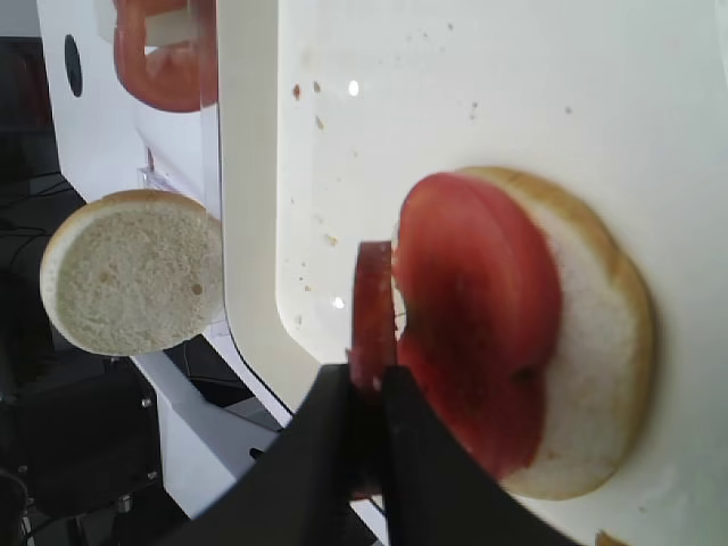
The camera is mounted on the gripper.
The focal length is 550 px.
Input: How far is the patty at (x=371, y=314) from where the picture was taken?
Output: Approximately 0.114 m.
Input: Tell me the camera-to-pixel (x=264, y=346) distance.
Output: I'd say 0.276 m.
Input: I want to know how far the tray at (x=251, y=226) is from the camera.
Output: Maybe 0.266 m.
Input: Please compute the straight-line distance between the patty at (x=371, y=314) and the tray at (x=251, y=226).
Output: ~0.164 m
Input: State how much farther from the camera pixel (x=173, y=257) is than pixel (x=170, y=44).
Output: About 0.040 m.
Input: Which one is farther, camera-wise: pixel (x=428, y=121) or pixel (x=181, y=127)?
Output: The farther one is pixel (x=181, y=127).
